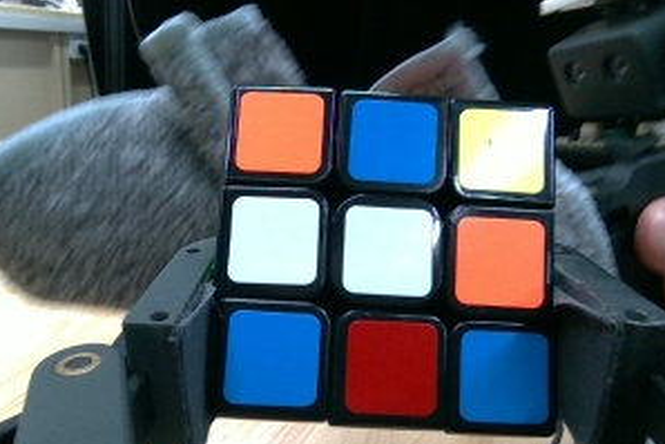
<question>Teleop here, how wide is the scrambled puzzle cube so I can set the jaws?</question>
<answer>6 centimetres</answer>
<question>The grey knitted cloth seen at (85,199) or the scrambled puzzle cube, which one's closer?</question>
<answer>The scrambled puzzle cube</answer>
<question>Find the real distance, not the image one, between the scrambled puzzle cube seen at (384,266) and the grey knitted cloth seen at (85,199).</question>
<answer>9 centimetres</answer>
